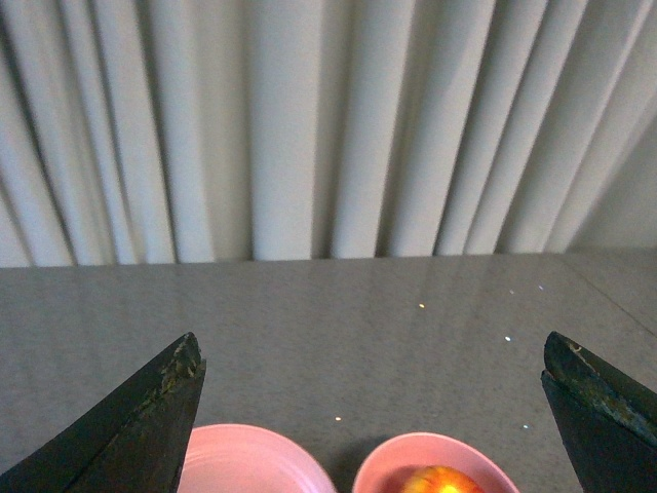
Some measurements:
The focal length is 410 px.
Relative to the end effector, the deep pale-pink matte bowl seen at [384, 472] falls on the right.
The sideways correction needed to align the end effector with the plate seen at [229, 457] is 9.5 cm left.
Seen from the wrist camera, the plate seen at [229, 457] sits off the gripper axis vertically, at 26.3 cm down.
In the pointing direction, the distance still to close between the jaws and the deep pale-pink matte bowl seen at [384, 472] is 11.9 cm.
